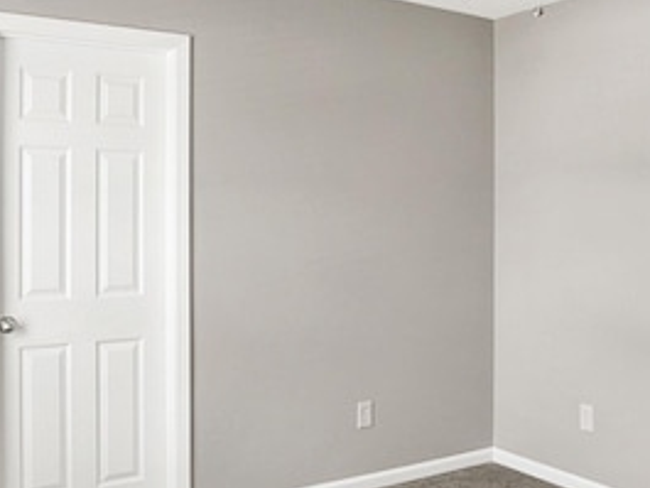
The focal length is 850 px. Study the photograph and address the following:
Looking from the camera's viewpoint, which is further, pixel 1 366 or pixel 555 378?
pixel 555 378

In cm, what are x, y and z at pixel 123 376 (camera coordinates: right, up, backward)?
(-84, -56, -367)

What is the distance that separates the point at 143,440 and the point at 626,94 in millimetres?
2649

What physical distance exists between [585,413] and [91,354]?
2307 mm

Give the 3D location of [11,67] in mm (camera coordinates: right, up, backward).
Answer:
(-1210, 687, -3382)

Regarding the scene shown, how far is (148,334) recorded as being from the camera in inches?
146

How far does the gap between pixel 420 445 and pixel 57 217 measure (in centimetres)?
215

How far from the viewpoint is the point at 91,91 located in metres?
3.54

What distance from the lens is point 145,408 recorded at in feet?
12.2

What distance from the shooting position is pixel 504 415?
4.59 metres

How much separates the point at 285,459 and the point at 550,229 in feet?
5.66

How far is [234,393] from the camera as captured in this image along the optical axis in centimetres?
386

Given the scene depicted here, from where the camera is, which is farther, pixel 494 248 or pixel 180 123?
pixel 494 248

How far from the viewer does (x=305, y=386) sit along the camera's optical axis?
4.05 m

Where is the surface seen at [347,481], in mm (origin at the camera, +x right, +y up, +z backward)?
(116, -1155, -4163)

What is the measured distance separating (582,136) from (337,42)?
1.27 meters

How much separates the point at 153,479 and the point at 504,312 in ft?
6.56

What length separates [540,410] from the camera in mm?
4346

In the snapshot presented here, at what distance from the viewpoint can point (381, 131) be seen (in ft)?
13.9

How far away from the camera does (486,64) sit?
4.56m
